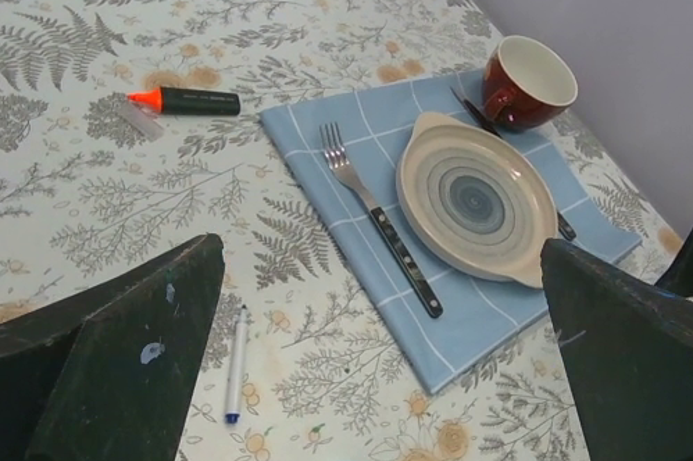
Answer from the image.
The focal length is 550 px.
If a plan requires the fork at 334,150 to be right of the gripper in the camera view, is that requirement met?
No
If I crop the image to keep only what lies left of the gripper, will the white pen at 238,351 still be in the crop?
Yes
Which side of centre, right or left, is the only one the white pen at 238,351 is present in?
Left
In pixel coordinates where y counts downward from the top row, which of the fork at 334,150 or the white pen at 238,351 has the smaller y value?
The fork
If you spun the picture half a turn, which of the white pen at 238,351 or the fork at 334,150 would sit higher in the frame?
The white pen
